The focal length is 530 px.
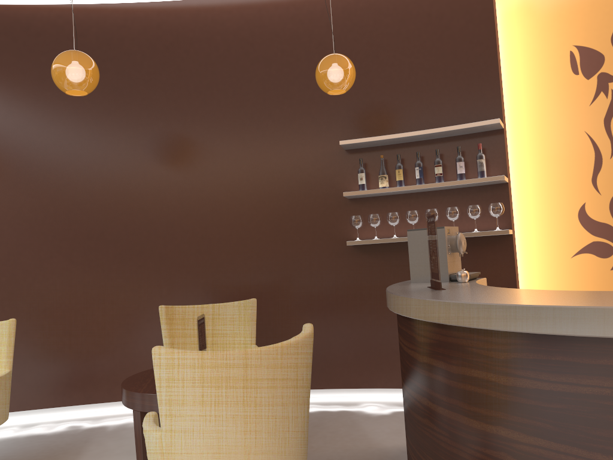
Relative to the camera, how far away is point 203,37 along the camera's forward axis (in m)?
5.01

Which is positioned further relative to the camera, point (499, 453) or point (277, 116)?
point (277, 116)

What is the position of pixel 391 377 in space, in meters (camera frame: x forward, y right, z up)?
(4.65, 0.75, -1.29)

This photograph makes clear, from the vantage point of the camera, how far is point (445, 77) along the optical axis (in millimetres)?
4549

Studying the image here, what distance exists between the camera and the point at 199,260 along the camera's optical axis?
4.92 meters

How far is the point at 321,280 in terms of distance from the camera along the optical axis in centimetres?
482

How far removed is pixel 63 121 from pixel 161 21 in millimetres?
1307

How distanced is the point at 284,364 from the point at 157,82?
3.71 m

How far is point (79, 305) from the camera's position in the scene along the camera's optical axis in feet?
15.9

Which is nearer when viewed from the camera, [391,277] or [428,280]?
[428,280]

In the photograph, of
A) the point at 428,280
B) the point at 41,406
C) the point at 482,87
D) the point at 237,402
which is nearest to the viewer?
the point at 237,402

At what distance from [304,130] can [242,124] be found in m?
0.59

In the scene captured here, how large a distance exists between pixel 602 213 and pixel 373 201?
1.98 meters

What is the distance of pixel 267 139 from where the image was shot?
16.2 ft

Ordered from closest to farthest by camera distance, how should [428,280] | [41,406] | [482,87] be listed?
[428,280] < [482,87] < [41,406]

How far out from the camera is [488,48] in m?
4.40

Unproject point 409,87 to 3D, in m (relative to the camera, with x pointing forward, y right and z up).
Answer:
(4.66, 0.91, 1.25)

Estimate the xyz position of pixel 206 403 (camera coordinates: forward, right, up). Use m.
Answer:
(1.98, -0.37, -0.65)

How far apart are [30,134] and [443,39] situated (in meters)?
3.79

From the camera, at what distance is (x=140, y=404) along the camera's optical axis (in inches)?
107

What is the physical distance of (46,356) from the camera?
4782 millimetres

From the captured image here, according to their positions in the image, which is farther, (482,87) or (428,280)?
(482,87)

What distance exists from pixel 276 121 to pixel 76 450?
3.15 metres
